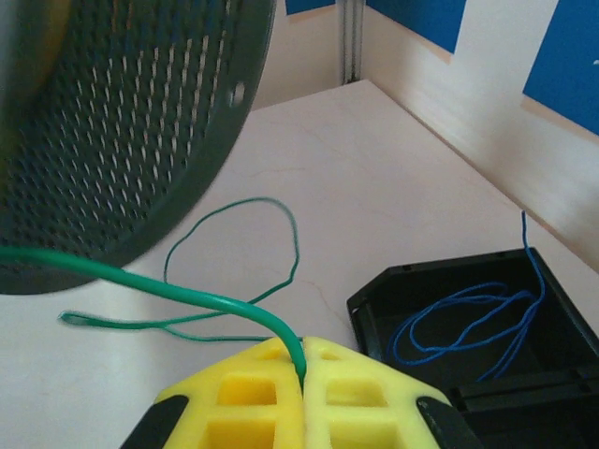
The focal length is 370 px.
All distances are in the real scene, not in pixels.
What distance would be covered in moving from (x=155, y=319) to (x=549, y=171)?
49.2 cm

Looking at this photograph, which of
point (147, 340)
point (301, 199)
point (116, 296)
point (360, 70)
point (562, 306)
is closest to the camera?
point (562, 306)

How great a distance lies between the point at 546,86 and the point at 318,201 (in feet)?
0.976

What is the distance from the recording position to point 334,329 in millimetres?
389

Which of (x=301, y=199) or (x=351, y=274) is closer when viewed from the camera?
(x=351, y=274)

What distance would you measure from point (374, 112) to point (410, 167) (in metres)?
0.162

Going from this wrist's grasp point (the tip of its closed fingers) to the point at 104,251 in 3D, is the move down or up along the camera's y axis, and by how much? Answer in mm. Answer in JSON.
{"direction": "up", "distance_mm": 26}

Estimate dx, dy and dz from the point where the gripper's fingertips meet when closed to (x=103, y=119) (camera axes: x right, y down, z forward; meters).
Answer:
(-0.052, -0.061, 0.002)

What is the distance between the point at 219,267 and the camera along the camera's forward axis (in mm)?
457

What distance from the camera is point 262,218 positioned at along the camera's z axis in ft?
1.667

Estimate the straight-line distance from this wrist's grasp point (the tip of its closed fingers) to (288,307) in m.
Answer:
0.324

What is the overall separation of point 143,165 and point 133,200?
11 mm

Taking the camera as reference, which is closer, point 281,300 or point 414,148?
point 281,300

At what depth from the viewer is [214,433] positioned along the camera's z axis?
60 mm

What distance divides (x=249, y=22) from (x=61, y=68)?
53 mm

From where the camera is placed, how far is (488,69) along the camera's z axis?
46.6 cm

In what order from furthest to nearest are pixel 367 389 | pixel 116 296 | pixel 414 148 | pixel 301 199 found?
1. pixel 414 148
2. pixel 301 199
3. pixel 116 296
4. pixel 367 389

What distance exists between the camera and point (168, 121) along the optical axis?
0.092m

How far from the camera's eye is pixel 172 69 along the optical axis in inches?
3.46

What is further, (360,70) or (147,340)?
(360,70)

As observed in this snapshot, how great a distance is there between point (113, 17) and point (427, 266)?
31.4 centimetres

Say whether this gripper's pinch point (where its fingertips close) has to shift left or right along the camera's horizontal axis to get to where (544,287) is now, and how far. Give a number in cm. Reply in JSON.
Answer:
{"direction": "right", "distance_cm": 21.2}

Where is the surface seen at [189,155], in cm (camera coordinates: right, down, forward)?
(-2.7, -1.7, 9.2)

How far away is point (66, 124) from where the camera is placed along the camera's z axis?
0.326 feet

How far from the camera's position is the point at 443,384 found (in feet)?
1.118

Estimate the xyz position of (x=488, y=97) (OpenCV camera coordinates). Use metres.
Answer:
(0.252, -0.168, 0.483)

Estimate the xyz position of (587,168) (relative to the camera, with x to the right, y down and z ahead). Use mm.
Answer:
(310, -60, 390)
